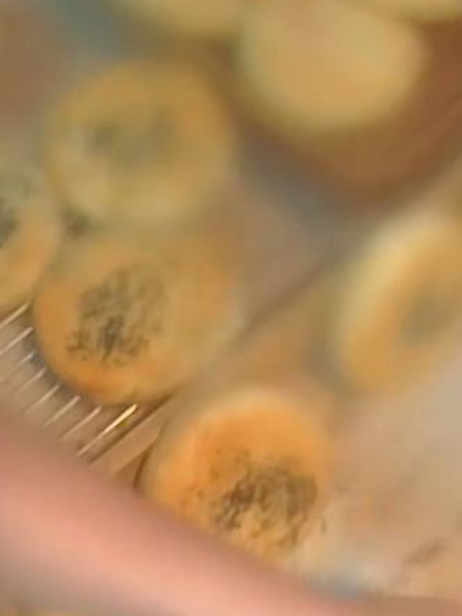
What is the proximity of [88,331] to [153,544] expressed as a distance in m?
0.19

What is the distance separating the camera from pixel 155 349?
49.6 centimetres

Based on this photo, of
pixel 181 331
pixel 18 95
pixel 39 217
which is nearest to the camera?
pixel 181 331

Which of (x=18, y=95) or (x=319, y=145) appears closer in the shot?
(x=319, y=145)

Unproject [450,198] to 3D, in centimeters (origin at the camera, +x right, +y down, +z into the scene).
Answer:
(12.7, -6.3, 50.4)

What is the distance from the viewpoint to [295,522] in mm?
490

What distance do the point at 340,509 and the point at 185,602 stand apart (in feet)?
0.66

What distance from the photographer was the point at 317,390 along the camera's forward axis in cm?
52.1

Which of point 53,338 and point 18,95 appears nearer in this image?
point 53,338

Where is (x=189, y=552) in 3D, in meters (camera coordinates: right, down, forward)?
(-0.016, 0.097, 0.342)

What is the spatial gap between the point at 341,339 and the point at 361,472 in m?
0.08

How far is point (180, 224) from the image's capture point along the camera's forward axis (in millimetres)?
526

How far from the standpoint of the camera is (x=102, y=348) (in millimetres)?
504

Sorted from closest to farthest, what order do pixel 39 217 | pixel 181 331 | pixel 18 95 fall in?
pixel 181 331 → pixel 39 217 → pixel 18 95

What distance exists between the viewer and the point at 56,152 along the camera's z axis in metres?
0.57

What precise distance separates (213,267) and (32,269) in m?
0.11

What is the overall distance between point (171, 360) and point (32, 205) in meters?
0.14

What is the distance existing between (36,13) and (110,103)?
15.2cm

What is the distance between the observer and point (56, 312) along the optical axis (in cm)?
51.4

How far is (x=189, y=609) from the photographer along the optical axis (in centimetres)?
33.9

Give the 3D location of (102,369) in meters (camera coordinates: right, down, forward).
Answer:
(-0.072, 0.035, 0.501)

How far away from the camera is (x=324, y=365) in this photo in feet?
1.71
